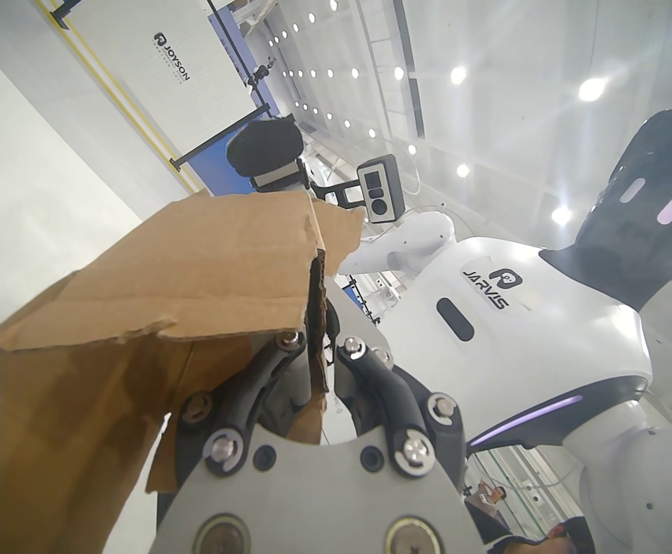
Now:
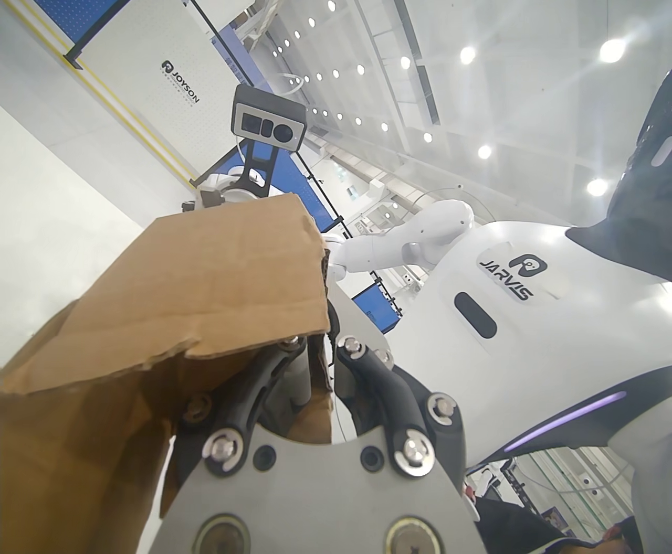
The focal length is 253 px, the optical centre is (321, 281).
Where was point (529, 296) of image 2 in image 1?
[505, 305]
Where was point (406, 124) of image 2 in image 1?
[393, 133]
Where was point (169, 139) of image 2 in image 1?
[152, 114]
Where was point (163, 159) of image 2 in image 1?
[143, 134]
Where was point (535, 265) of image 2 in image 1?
[512, 279]
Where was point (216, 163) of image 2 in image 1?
[200, 145]
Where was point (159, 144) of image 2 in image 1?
[140, 117]
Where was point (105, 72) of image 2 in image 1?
[93, 36]
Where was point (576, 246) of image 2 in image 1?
[548, 266]
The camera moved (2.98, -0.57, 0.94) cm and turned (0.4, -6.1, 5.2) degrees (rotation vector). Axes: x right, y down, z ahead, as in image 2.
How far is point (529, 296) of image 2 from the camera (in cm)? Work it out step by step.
Same point in image 1: (505, 305)
Lens distortion: too large to triangulate
Depth ≈ 25.3 cm
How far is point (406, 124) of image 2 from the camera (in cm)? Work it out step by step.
Same point in image 1: (393, 133)
Lens distortion: small
With the camera's turn undone = (393, 133) rotated by (-0.4, 6.1, -5.2) degrees = (408, 123)
Parallax in x = 408 − 406 = 2 px, too small to triangulate
Depth ≈ 546.3 cm
